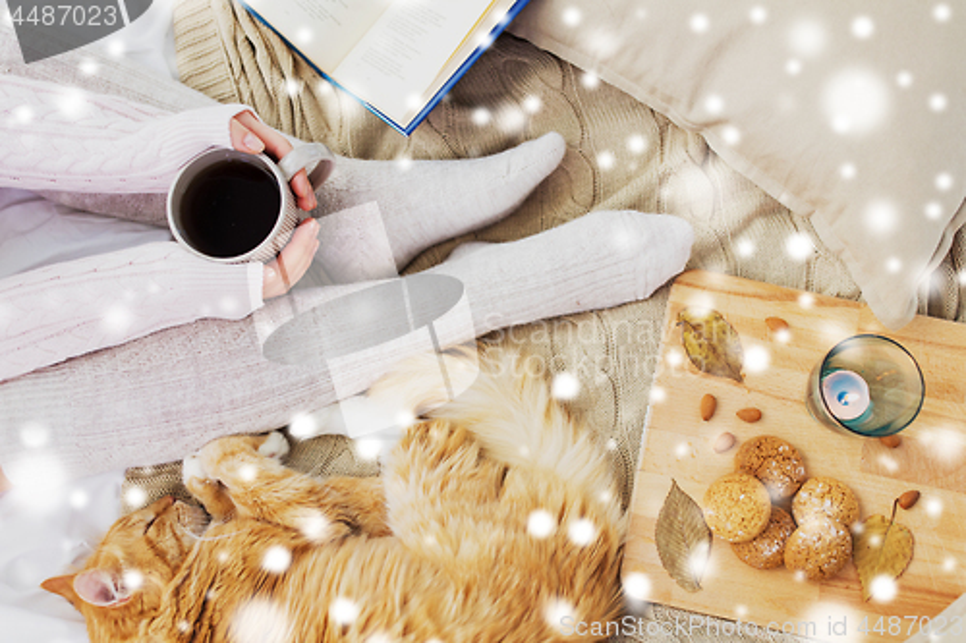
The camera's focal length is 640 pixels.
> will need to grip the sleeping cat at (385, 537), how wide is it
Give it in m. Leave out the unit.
0.194
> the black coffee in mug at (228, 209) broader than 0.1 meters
no
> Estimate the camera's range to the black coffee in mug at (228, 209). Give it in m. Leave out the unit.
0.440
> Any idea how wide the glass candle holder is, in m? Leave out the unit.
0.077
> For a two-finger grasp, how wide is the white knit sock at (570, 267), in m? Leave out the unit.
0.075
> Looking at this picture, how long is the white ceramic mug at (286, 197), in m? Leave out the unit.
0.115
